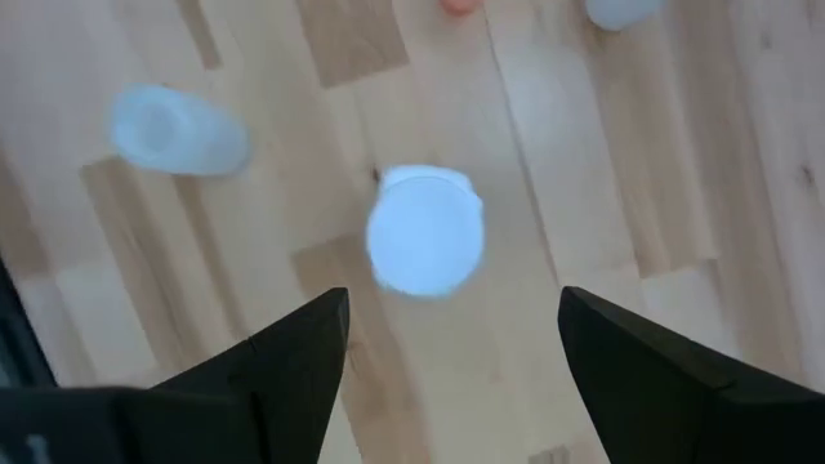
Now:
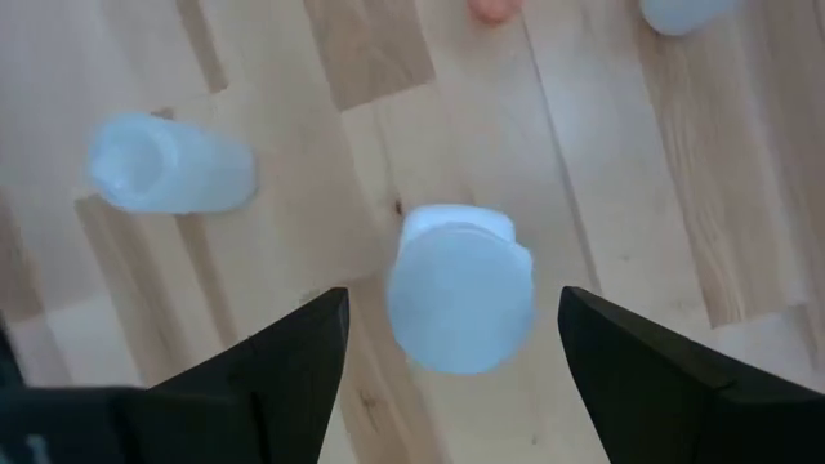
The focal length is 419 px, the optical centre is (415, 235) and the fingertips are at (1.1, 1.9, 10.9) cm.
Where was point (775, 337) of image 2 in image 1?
[692, 289]
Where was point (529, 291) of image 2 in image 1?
[480, 230]
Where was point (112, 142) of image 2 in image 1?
[127, 107]
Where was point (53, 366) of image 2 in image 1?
[62, 325]
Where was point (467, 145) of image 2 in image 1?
[435, 120]
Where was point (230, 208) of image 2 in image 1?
[225, 172]
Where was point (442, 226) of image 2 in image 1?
[412, 177]
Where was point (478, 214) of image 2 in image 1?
[442, 171]
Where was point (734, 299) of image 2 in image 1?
[660, 257]
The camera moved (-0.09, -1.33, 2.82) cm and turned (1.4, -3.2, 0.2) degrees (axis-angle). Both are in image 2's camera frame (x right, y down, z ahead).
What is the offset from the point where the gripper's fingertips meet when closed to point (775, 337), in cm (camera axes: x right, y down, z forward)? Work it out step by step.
Same point in image 1: (692, 289)
Lens distortion: small
Without the rotation = (692, 289) rotated by (-1.4, 3.2, -0.2) degrees = (728, 301)
Parallax in x = 728 − 775 = -47 px
Pixels from centre = 728 − 415 = 313 px
Depth = (focal length × move right − pixels from centre × move ahead) / parallax = (419 × (-0.09) − 313 × 2.82) / (-47) = (-37.71 − 882.66) / (-47) = -920.37 / (-47) = 19.6 cm
Right of the camera ≈ 17.1 cm
Down from the camera ≈ 4.8 cm
From the fingertips = (right, down, depth) − fingertips = (17.1, 4.8, 19.6) − (1.1, 1.9, 10.9) = (16.0, 2.9, 8.7) cm
Would closing now pinch that exact spot? no
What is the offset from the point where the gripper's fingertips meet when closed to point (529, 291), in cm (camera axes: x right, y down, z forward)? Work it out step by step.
Same point in image 1: (480, 230)
Lens distortion: small
Without the rotation = (480, 230) rotated by (-1.4, 3.2, -0.2) degrees = (504, 240)
Parallax in y = 240 − 291 = -51 px
Pixels from centre = 240 − 235 = 5 px
Depth = (focal length × move down − pixels from centre × move ahead) / parallax = (419 × (-1.33) − 5 × 2.82) / (-51) = (-557.27 − 14.1) / (-51) = -571.37 / (-51) = 11.2 cm
Right of the camera = (x − centre x) × depth / focal length = (529 − 415) × 11.2 / 419 = 3.0 cm
Down from the camera = (y − centre y) × depth / focal length = (291 − 235) × 11.2 / 419 = 1.5 cm
From the fingertips = (right, down, depth) − fingertips = (3.0, 1.5, 11.2) − (1.1, 1.9, 10.9) = (1.9, -0.4, 0.3) cm
Would closing now pinch that exact spot? yes
